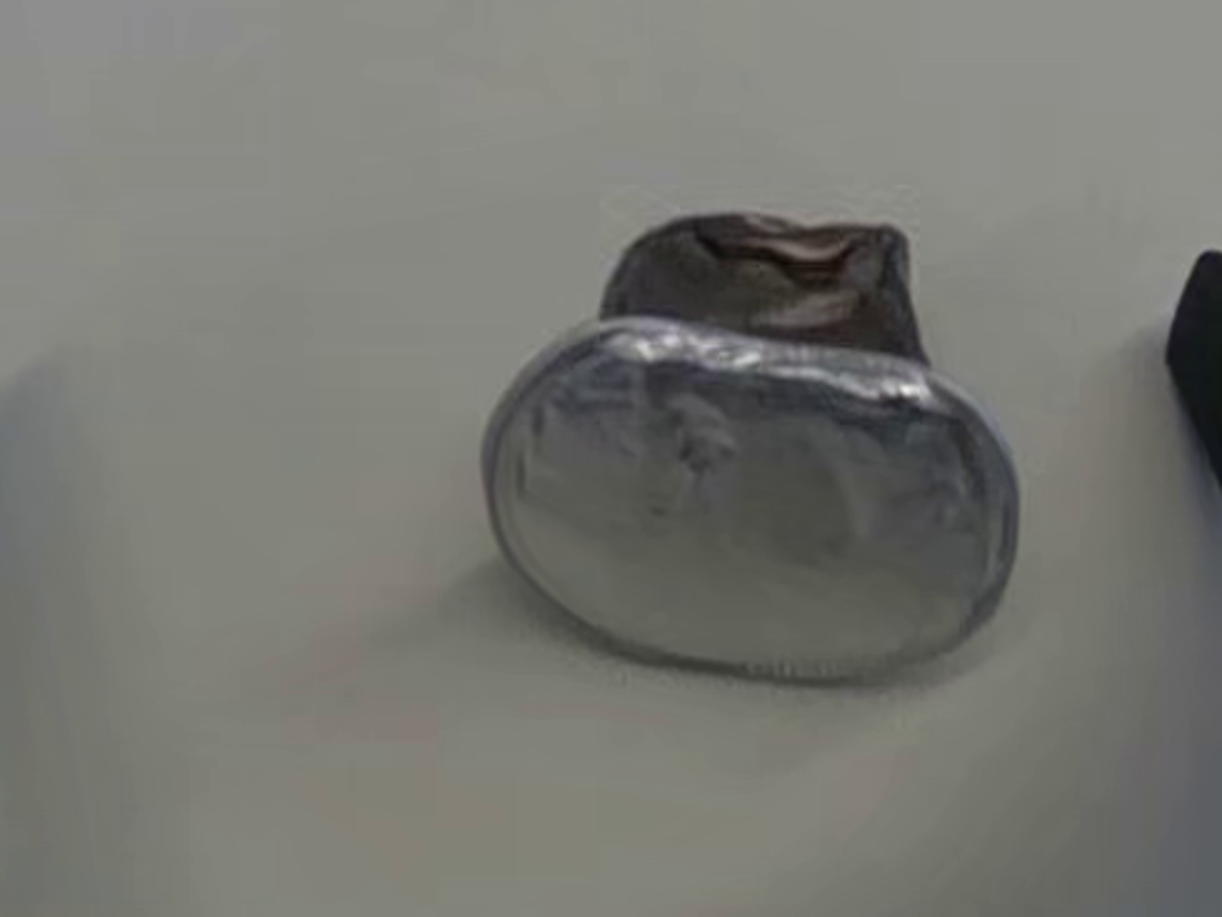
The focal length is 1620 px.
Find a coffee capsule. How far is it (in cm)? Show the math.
Position in the image: (753, 480)
Opposite edges: (487, 422), (1013, 467)
Span in pixels = √((1013 − 487)² + (467 − 422)²) = 528 px
Physical span ≈ 3.4 cm
Distance from the camera = focal length × physical span / span in pixels = 1620 × 3.4 / 528 = 10.4 cm
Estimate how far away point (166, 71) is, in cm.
15.0
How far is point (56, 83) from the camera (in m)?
0.151
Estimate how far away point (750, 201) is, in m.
0.140
